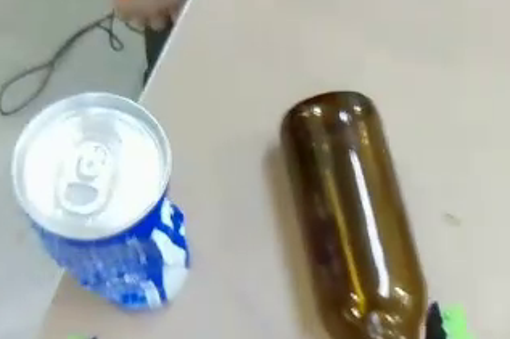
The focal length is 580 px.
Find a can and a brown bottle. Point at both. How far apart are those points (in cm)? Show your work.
Can: pixel (94, 155), depth: about 18.2 cm
Brown bottle: pixel (369, 283), depth: about 25.3 cm
Offset across the image: about 11.7 cm
Depth offset = 25.3 - 18.2 = 7.1 cm
Distance = sqrt(offset across the image^2 + depth offset^2) = sqrt(11.7^2 + 7.1^2) = 13.7 cm
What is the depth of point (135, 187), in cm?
18.0
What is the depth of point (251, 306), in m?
0.292
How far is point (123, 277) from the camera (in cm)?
22.4
